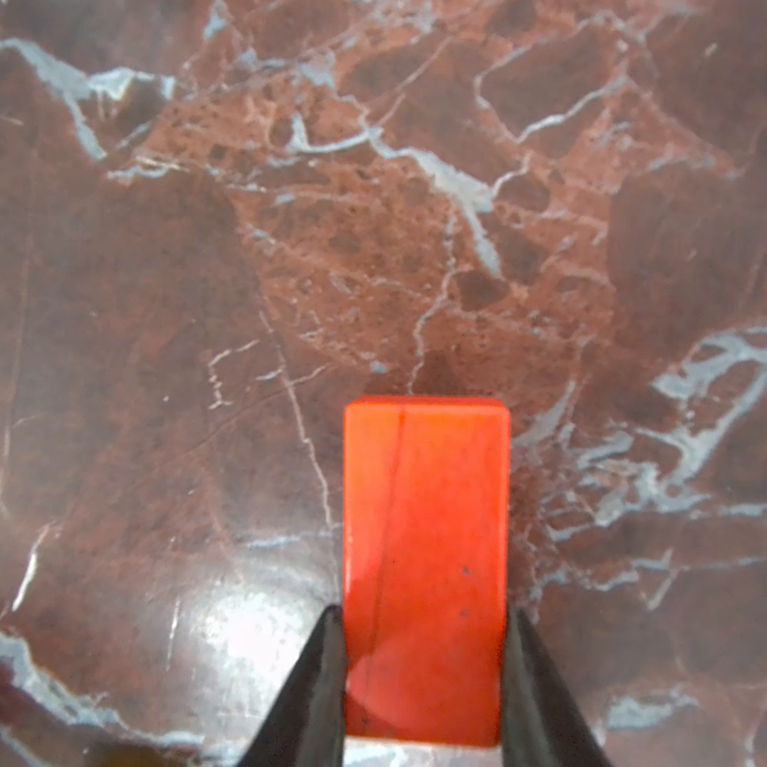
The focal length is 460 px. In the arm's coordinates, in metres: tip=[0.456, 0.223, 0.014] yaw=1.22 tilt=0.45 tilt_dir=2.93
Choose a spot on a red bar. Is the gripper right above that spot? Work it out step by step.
Red bar: at (425, 519)
Where the gripper would land: (421, 625)
Gap right in the picture ≈ 0.001 m
Gap up in the picture ≈ 0.025 m
Picture right, in the arm's axes = (cos(yaw), sin(yaw)) = (cos(1.22), sin(1.22)) = (0.344, 0.939)
Picture up, in the arm's axes = (-sin(yaw), cos(yaw)) = (-0.939, 0.344)
Move = gap right × picture right + gap up × picture up = 0.001 × (0.344, 0.939) + 0.025 × (-0.939, 0.344) = (-0.023, 0.010) m
Target = tip + move = (0.456, 0.223) + (-0.023, 0.010) = (0.433, 0.233) m
Distance to move = √((-0.023)² + 0.010²) = 0.025 m
Lined up (within 0.02 m)? 0.025 ≥ 0.02, so no
